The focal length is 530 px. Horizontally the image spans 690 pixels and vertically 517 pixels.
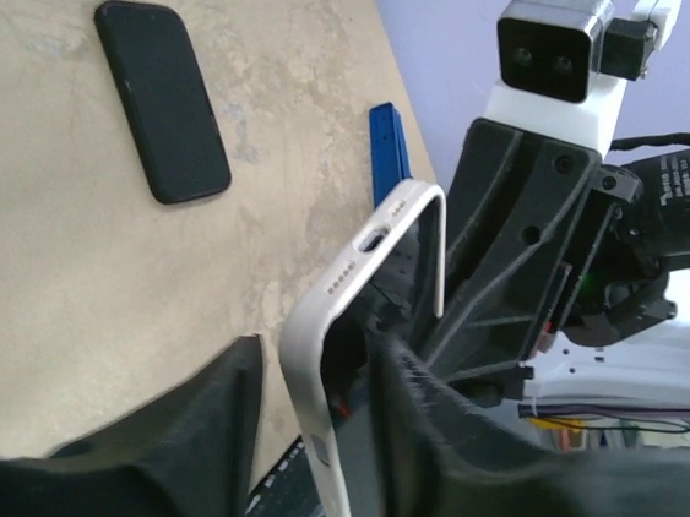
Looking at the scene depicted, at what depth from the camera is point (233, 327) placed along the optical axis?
0.43m

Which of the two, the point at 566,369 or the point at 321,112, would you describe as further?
the point at 321,112

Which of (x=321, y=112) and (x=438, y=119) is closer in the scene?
(x=321, y=112)

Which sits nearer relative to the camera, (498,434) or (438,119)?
(498,434)

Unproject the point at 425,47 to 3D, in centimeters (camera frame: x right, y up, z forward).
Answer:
(11.3, 29.6, 73.4)

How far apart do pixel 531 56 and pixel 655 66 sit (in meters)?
0.49

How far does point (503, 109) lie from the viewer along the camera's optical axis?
0.810 ft

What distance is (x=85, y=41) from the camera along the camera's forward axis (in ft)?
1.19

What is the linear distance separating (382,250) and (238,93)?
1.263ft

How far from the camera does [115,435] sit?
0.08 m

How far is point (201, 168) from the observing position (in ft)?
1.36

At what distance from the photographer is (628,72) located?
21.7 cm

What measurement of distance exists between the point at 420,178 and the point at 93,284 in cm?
50.7

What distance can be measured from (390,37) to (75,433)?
65.0 cm

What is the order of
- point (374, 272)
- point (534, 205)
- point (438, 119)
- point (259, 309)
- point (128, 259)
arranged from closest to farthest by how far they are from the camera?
point (374, 272) → point (534, 205) → point (128, 259) → point (259, 309) → point (438, 119)

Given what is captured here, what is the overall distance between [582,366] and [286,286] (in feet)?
0.94

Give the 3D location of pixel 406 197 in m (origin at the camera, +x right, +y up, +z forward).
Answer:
(0.017, 0.017, 0.151)

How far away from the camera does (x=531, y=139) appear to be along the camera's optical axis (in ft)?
0.76

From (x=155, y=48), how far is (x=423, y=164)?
44.9cm

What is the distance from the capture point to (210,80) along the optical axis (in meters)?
0.45

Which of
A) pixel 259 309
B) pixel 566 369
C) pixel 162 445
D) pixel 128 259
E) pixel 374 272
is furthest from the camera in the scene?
pixel 566 369

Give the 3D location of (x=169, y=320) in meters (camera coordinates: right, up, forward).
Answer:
(-0.128, -0.045, 0.386)

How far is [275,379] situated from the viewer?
462 mm
